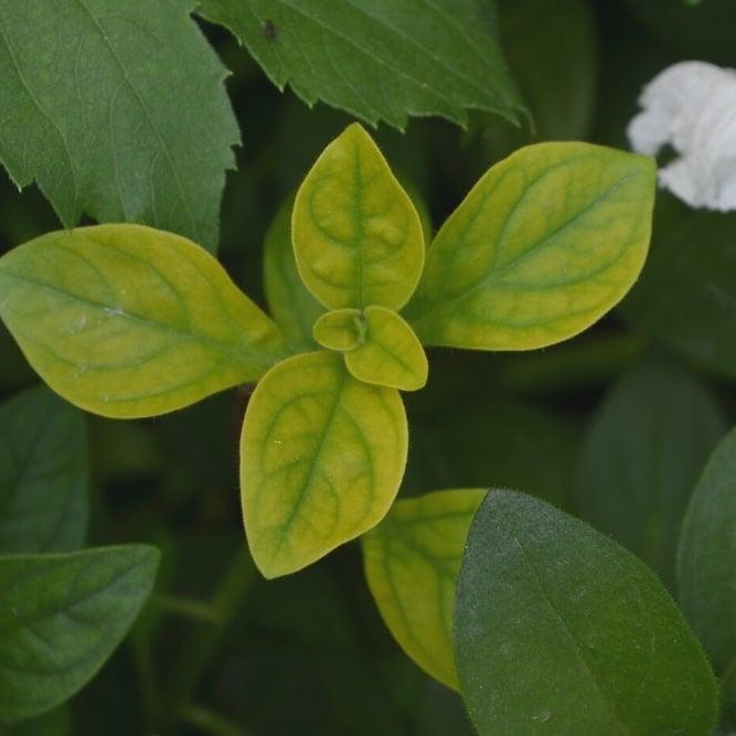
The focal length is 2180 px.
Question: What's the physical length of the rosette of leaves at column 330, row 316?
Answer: The object referred to as the rosette of leaves at column 330, row 316 is roughly 6.8cm long.

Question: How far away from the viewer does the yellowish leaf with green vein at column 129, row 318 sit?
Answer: As far as I can tell, the yellowish leaf with green vein at column 129, row 318 is 24.0cm from the camera.

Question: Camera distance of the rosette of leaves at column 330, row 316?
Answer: Looking through the camera, the rosette of leaves at column 330, row 316 is about 24.2cm away.

